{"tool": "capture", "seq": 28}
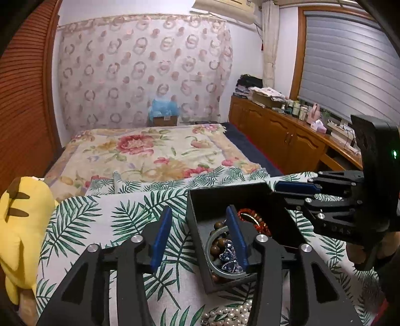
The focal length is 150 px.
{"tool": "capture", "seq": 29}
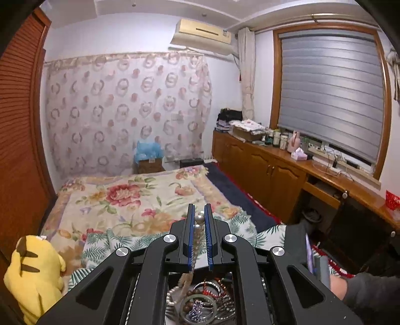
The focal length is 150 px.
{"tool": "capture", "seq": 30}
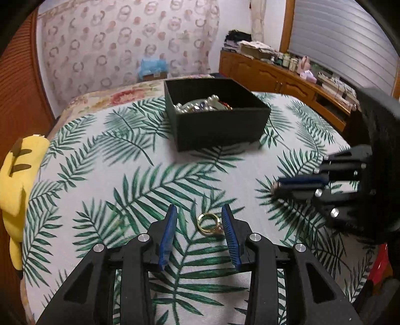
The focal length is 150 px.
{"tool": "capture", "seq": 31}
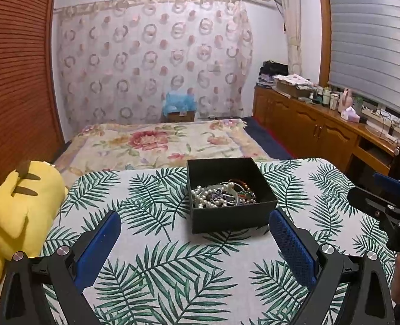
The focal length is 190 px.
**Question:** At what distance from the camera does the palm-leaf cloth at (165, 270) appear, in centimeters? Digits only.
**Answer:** 21.1

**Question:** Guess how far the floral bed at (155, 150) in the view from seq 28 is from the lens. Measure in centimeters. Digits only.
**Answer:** 94.5

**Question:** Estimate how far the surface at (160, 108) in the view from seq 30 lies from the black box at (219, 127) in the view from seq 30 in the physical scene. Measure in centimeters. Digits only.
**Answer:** 14.6

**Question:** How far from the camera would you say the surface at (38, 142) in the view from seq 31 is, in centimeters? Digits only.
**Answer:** 75.2

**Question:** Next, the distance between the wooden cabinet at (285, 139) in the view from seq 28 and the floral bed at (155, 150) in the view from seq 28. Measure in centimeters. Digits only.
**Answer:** 120.4

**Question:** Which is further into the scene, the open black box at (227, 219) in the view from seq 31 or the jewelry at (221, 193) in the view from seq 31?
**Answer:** jewelry

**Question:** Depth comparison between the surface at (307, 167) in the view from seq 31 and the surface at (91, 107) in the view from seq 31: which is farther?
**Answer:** surface at (91, 107) in the view from seq 31

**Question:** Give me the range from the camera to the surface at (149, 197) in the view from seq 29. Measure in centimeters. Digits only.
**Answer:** 102.9

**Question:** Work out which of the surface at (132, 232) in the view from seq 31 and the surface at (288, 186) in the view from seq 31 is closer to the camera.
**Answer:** surface at (132, 232) in the view from seq 31

